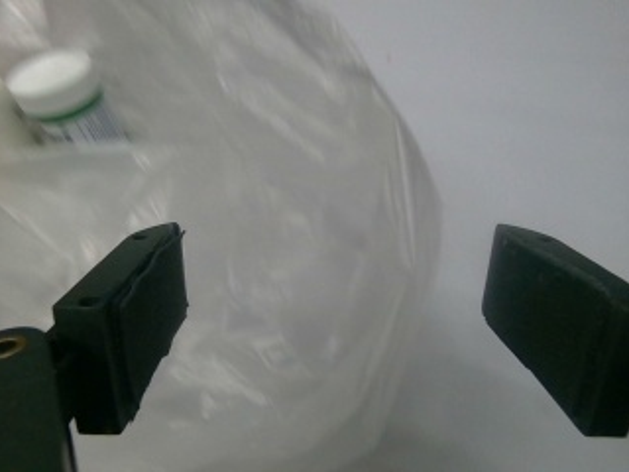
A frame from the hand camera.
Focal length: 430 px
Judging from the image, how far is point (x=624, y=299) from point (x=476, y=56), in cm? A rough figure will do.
24 cm
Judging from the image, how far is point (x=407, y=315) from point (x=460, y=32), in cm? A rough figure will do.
22 cm
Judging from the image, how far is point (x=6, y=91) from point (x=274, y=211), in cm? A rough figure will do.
14 cm
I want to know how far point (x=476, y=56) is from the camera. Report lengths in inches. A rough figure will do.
11 in
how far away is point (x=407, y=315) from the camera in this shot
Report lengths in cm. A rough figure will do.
16 cm
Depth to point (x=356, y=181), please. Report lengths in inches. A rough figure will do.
8 in
